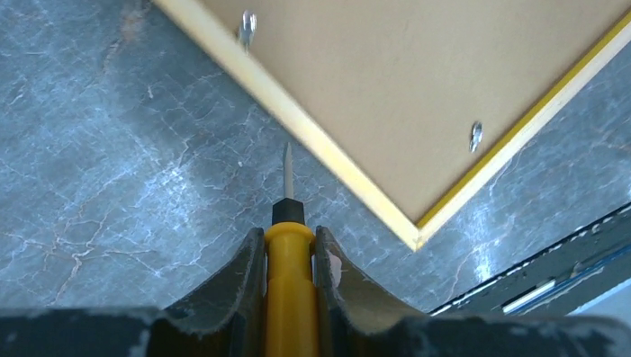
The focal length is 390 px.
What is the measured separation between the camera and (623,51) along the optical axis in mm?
346

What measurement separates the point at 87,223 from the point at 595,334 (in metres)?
0.27

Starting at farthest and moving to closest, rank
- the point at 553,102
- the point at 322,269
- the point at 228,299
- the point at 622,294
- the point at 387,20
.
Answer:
the point at 622,294 > the point at 553,102 > the point at 387,20 > the point at 322,269 > the point at 228,299

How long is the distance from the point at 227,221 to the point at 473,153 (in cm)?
20.3

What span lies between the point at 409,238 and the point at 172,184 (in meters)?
0.19

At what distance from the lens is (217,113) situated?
0.24 m

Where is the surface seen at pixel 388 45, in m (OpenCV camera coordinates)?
(0.048, -0.088, 0.261)

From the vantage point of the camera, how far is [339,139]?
274 millimetres

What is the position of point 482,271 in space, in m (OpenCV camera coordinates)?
(0.168, 0.093, 0.396)

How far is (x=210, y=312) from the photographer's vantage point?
7.1 centimetres

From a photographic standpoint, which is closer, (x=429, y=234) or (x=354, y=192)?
(x=354, y=192)

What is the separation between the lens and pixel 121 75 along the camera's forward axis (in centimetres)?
21.8

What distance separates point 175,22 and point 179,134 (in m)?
0.07

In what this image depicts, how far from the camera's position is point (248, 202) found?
0.28m

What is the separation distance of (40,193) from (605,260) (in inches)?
21.94

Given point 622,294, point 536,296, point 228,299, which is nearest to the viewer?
point 228,299

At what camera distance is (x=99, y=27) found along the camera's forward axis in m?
0.21

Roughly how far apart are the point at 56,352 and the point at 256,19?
225 millimetres

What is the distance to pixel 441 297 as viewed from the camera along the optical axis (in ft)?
1.28

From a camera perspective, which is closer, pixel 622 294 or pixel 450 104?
pixel 450 104

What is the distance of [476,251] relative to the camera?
1.249 feet

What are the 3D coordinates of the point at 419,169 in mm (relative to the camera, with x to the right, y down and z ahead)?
(80, -7, 307)

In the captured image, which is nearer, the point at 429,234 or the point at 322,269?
the point at 322,269
